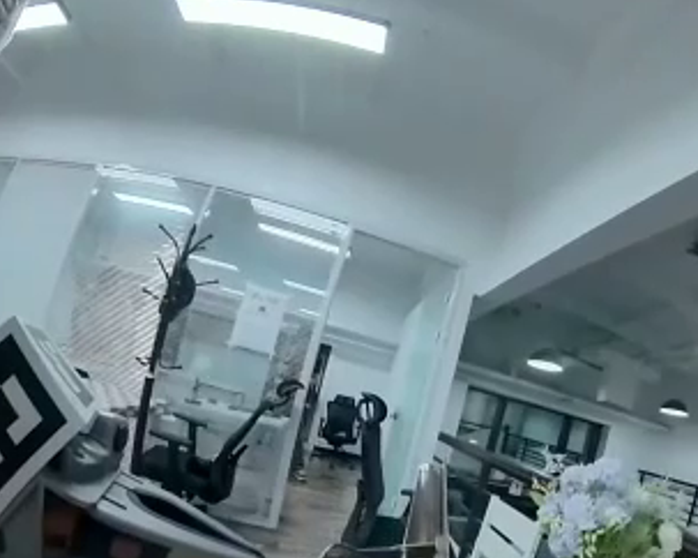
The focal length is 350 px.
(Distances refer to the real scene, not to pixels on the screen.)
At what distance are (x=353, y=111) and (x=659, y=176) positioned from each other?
2297 mm

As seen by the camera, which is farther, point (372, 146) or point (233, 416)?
point (372, 146)

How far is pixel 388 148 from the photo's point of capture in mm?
2941

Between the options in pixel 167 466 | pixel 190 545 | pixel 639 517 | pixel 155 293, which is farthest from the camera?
pixel 155 293

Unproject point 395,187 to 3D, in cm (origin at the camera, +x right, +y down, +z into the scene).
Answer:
(34.0, -72.3, 283.4)

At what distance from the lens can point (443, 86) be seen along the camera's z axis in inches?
99.08

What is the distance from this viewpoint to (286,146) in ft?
9.511

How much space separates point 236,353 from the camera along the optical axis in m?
2.467

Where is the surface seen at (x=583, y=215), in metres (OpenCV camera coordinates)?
(1.182, -0.408, 1.606)

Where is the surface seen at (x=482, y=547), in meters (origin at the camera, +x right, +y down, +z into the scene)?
(0.461, 0.986, 0.959)

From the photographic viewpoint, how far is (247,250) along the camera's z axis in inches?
107.78

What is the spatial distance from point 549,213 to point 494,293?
0.729 meters

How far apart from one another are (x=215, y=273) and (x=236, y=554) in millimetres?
2668

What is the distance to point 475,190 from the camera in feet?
9.397

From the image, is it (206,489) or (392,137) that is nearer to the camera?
(206,489)

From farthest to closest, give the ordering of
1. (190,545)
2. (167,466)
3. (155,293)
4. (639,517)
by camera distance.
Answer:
(155,293), (167,466), (639,517), (190,545)

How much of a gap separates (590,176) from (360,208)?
1611mm

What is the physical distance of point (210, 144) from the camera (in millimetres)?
2873

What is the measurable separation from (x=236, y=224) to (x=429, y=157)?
159.7 cm

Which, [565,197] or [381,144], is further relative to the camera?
[381,144]

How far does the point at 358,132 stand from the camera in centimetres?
296.2

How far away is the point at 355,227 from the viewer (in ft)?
8.907

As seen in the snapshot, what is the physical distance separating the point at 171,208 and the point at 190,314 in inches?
32.11
